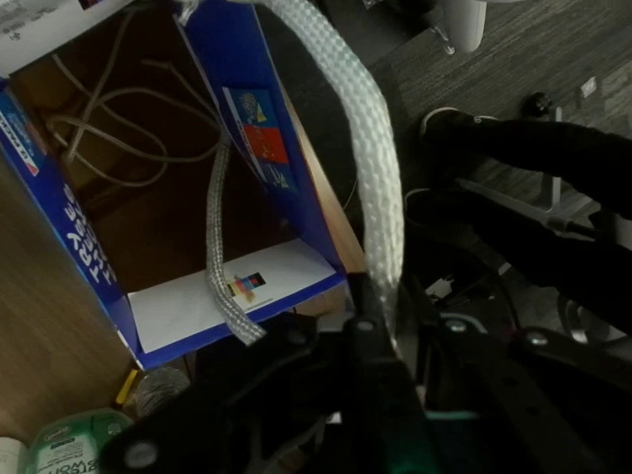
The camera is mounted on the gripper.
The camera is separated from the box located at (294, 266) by 391 mm.
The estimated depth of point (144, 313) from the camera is 353 mm.
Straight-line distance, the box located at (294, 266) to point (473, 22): 255 mm.
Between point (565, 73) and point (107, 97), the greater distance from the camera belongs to point (565, 73).
